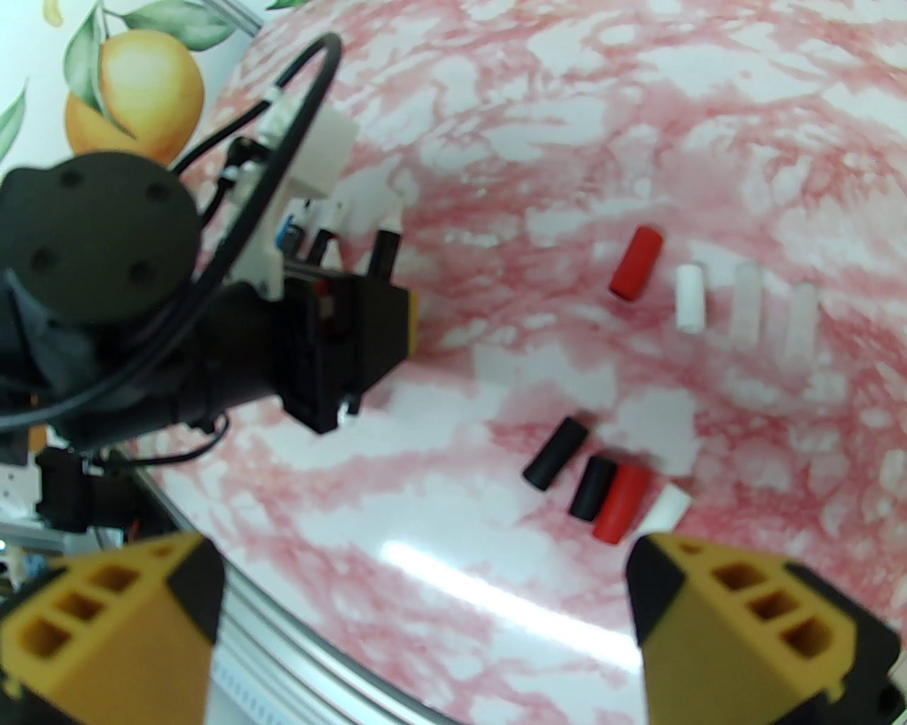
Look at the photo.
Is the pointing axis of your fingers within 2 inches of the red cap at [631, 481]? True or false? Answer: False.
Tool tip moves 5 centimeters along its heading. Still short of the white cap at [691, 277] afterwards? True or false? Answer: True.
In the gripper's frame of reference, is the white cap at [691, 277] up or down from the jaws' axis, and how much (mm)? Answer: Move the gripper 21 millimeters up.
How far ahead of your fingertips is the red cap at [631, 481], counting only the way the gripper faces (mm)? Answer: 84 millimeters or so.
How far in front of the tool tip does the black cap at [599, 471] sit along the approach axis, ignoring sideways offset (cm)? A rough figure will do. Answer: Estimated 9 centimeters.
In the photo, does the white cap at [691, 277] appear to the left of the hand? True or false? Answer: False.
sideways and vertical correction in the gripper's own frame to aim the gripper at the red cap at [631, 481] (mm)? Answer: The alignment correction needed for the red cap at [631, 481] in the tool frame is 91 millimeters to the right and 59 millimeters down.
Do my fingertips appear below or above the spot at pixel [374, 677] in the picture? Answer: The fingertips appear above the spot at pixel [374, 677] in the picture.
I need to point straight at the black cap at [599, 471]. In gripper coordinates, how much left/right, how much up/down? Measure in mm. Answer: You'd move 78 millimeters to the right and 61 millimeters down.
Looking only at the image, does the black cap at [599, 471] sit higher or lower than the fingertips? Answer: In the image, the black cap at [599, 471] appears higher than the fingertips.
